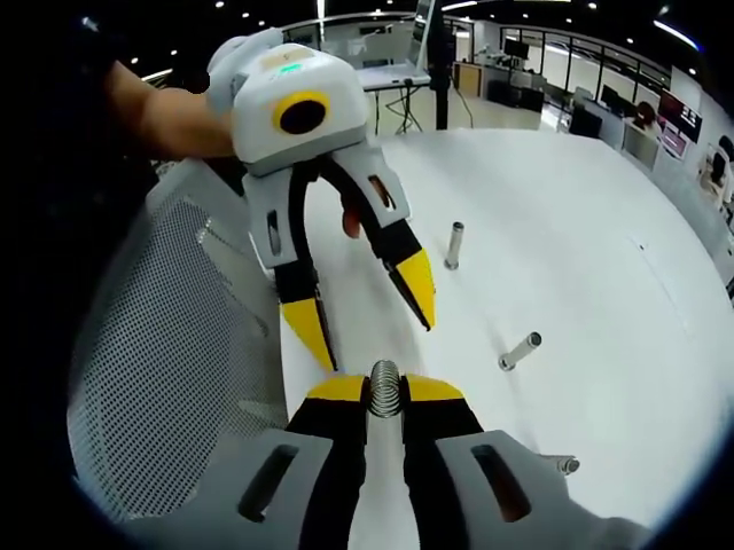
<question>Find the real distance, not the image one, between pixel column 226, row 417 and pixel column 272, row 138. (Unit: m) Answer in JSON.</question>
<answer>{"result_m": 0.227}</answer>
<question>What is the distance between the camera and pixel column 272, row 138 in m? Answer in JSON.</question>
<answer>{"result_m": 0.097}</answer>
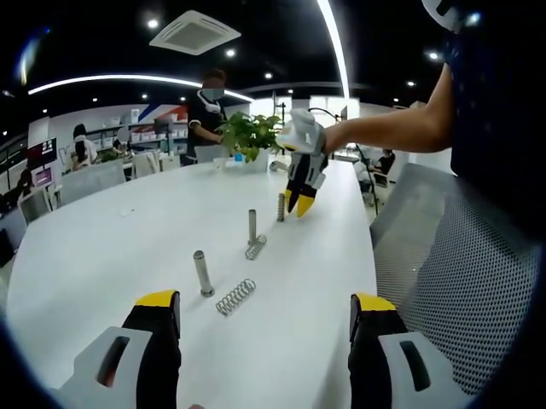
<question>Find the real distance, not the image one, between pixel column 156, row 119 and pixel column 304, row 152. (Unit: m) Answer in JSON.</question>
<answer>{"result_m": 4.059}</answer>
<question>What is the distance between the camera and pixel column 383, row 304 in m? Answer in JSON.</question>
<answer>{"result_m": 0.079}</answer>
